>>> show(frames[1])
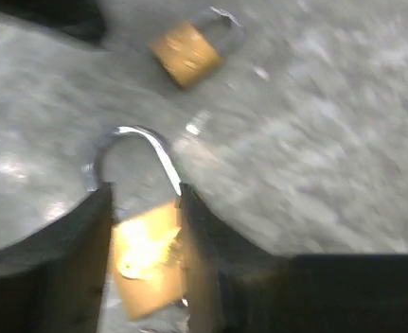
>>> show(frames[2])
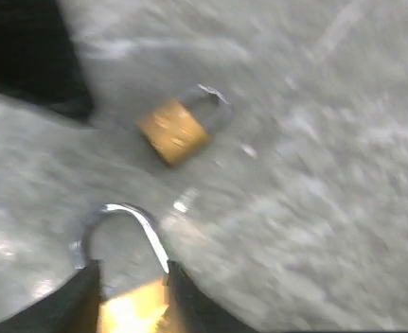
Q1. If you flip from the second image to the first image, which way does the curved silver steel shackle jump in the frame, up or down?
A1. Up

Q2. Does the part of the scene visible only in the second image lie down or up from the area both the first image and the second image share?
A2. Up

